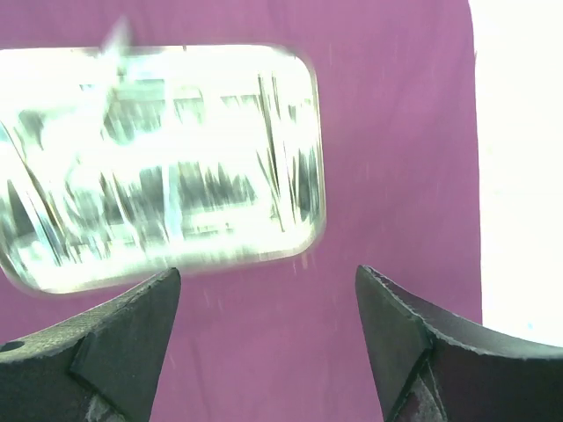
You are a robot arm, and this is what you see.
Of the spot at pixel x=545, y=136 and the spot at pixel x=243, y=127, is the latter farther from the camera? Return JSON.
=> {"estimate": false}
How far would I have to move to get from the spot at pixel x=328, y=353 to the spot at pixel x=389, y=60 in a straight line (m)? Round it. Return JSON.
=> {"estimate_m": 0.28}
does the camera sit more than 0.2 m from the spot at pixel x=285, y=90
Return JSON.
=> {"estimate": true}
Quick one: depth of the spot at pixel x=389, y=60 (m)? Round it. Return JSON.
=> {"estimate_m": 0.30}
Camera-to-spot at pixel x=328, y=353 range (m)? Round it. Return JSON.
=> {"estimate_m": 0.33}
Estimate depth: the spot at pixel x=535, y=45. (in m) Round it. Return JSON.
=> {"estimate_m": 0.34}
